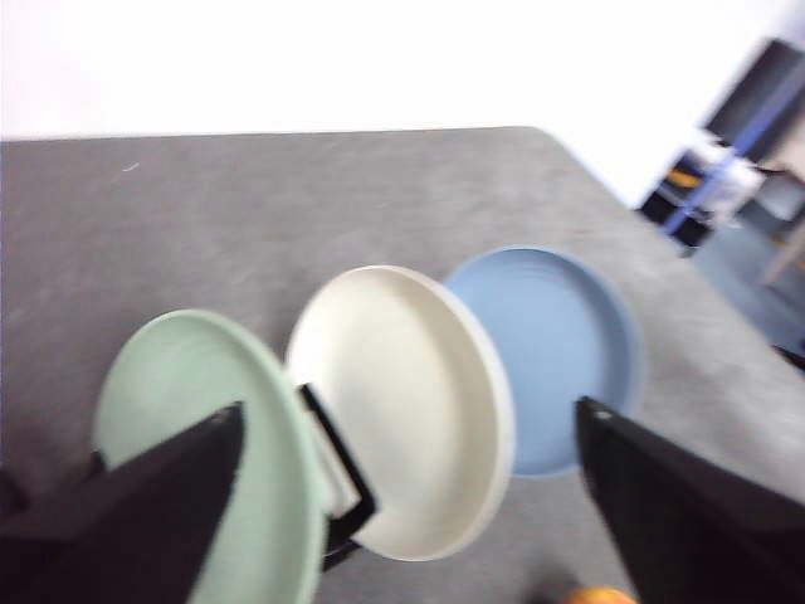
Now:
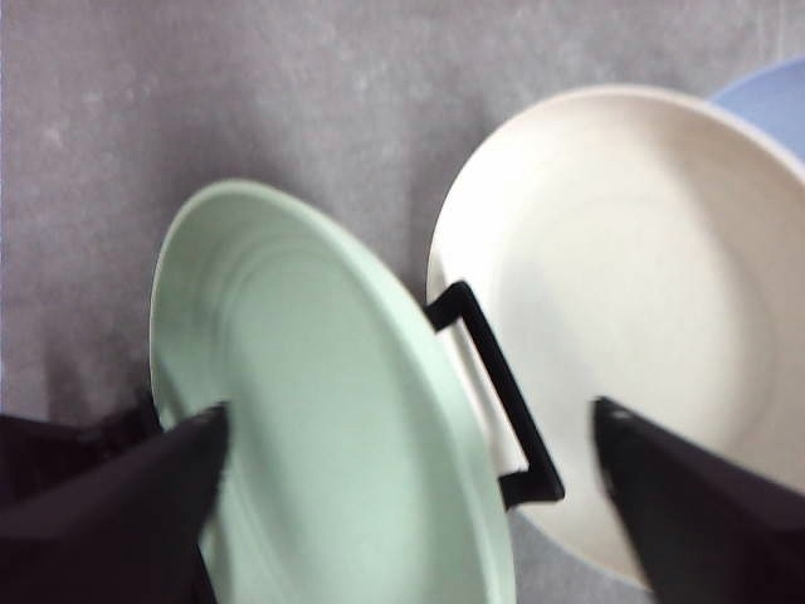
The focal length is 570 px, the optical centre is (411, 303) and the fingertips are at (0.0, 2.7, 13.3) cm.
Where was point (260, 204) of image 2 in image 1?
[193, 321]
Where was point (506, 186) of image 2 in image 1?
[328, 325]
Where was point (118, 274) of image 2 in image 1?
[62, 406]
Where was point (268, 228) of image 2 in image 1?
[197, 336]
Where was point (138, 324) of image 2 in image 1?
[77, 438]
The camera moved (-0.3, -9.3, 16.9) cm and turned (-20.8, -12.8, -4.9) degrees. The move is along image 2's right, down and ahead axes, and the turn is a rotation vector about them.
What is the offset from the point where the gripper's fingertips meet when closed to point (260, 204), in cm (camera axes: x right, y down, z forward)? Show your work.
In image 1: (193, 321)
Lens distortion: small
Corrected for the turn = (193, 321) rotated by (20.8, 12.8, 4.9) degrees = (330, 98)
Shift in y = 98 - 204 = -106 px
Pixels from centre = 98 - 303 = -205 px
Depth = (focal length * move down - pixels from centre * move ahead) / shift = (570 * (-9.3) - (-205) * 16.9) / (-106) = (-5301 - (-3464.5)) / (-106) = -1836.5 / (-106) = 17.3 cm
Right of the camera = (x - centre x) * depth / focal length = (260 - 411) * 17.3 / 570 = -4.6 cm
Down from the camera = (y - centre y) * depth / focal length = (204 - 303) * 17.3 / 570 = -3.0 cm
From the fingertips = (right, down, depth) - fingertips = (-4.6, -3.0, 17.3) - (0.0, 2.7, 13.3) = (-4.6, -5.7, 4.0) cm
Between the fingers? no
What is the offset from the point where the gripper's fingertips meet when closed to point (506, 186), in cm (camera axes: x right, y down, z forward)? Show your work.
In image 1: (328, 325)
Lens distortion: small
Corrected for the turn = (328, 325) rotated by (20.8, 12.8, 4.9) degrees = (464, 109)
Shift in y = 109 - 186 = -77 px
Pixels from centre = 109 - 303 = -194 px
Depth = (focal length * move down - pixels from centre * move ahead) / shift = (570 * (-9.3) - (-194) * 16.9) / (-77) = (-5301 - (-3278.6)) / (-77) = -2022.4 / (-77) = 26.3 cm
Right of the camera = (x - centre x) * depth / focal length = (506 - 411) * 26.3 / 570 = 4.4 cm
Down from the camera = (y - centre y) * depth / focal length = (186 - 303) * 26.3 / 570 = -5.4 cm
From the fingertips = (right, down, depth) - fingertips = (4.4, -5.4, 26.3) - (0.0, 2.7, 13.3) = (4.4, -8.1, 13.0) cm
Between the fingers? no
